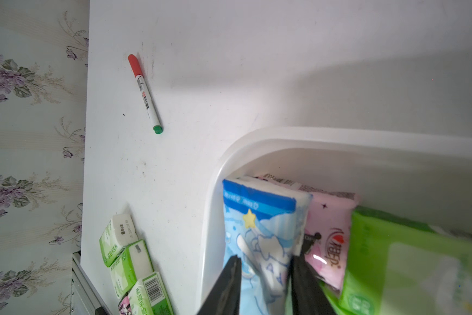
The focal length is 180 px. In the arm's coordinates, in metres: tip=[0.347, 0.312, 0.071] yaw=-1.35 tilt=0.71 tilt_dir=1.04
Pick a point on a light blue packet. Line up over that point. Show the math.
Light blue packet: pixel (262, 223)
Where the gripper would land: (261, 266)
Error right in the picture ≈ 0.006 m
Error up in the picture ≈ 0.024 m
Picture right, in the arm's axes = (cos(yaw), sin(yaw)) = (cos(-1.35), sin(-1.35)) = (0.219, -0.976)
Picture up, in the arm's axes = (-sin(yaw), cos(yaw)) = (0.976, 0.219)
Move = error right × picture right + error up × picture up = 0.006 × (0.219, -0.976) + 0.024 × (0.976, 0.219) = (0.025, -0.001) m
New position = tip + move = (0.347, 0.312) + (0.025, -0.001) = (0.372, 0.311) m
Length of the move = √(0.025² + (-0.001)²) = 0.025 m
Lined up to begin with (within 0.02 m)? 0.025 ≥ 0.02, so no
